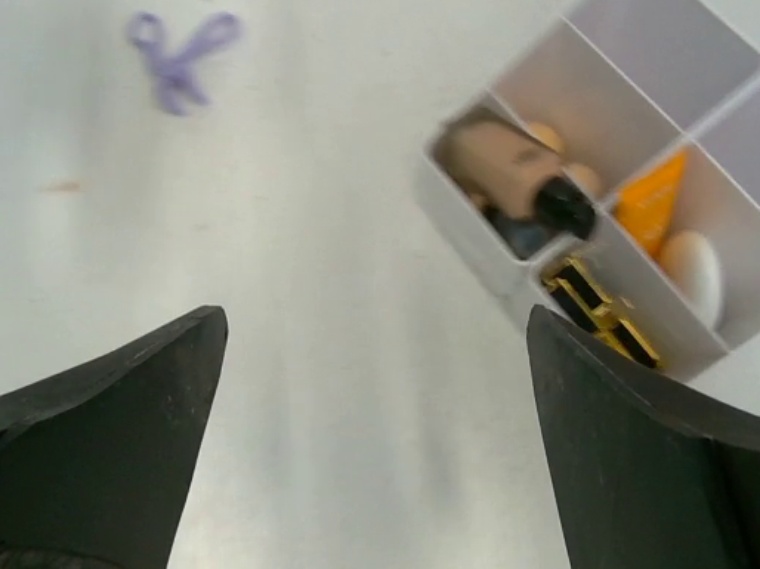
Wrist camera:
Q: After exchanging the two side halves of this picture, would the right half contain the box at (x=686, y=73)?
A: No
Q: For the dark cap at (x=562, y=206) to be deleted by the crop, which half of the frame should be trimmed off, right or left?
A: Right
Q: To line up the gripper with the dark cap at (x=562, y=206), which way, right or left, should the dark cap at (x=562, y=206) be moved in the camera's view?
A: Left
